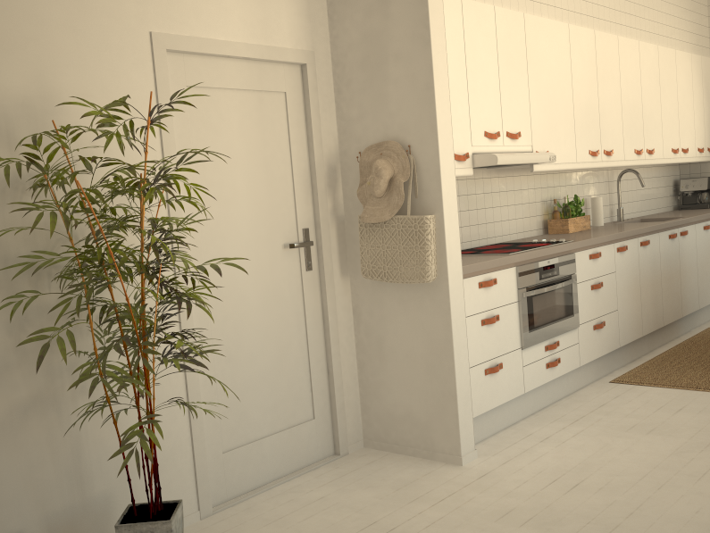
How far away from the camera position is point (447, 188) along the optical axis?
3.68 meters

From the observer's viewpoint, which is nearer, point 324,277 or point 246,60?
point 246,60

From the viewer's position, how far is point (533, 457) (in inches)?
149

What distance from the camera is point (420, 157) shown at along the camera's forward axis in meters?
3.70

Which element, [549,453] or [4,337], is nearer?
[4,337]

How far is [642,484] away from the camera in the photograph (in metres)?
3.36

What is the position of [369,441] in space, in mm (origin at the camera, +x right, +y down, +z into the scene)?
(74, 910, 4119)

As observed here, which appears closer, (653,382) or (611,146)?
(653,382)

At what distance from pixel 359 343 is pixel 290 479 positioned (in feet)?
2.55

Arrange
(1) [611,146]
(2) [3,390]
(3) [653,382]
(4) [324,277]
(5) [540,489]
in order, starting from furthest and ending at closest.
(1) [611,146], (3) [653,382], (4) [324,277], (5) [540,489], (2) [3,390]

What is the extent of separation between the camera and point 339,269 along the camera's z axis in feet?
13.2

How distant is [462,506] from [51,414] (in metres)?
1.66

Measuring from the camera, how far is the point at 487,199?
5.10 m

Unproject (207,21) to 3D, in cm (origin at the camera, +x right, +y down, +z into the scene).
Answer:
(-63, -105, 339)

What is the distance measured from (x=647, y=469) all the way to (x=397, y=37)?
2.26m

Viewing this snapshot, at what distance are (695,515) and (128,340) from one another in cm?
219

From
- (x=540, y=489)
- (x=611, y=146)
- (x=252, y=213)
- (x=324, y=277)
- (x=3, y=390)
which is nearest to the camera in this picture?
(x=3, y=390)

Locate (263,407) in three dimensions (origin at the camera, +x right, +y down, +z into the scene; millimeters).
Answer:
(-427, 655, 3670)

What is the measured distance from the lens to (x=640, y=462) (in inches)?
142

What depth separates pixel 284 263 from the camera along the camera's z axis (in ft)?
12.4

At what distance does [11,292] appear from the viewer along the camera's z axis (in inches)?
107

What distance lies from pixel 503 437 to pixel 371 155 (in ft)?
5.28

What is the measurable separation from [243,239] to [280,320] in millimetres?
446
